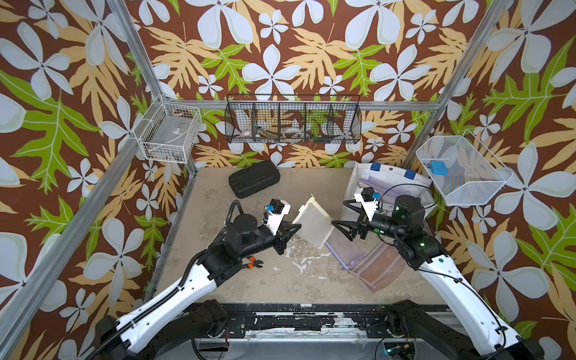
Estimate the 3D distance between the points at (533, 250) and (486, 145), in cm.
35.1
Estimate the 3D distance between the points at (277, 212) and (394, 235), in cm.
32.2
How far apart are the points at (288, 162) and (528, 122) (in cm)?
92.0
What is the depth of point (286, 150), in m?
1.165
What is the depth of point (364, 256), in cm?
91.1
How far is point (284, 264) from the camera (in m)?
0.898
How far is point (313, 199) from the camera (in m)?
0.653
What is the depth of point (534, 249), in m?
0.590
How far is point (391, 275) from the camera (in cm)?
85.0
